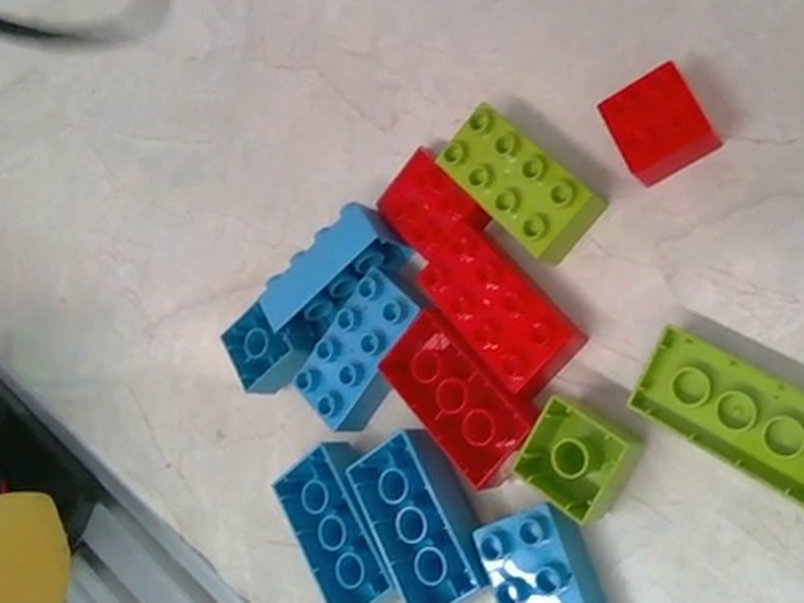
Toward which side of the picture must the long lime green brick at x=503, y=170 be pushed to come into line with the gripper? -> Left
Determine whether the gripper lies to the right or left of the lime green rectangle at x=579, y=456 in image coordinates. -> Left
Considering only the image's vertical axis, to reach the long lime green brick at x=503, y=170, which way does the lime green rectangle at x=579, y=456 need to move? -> Up
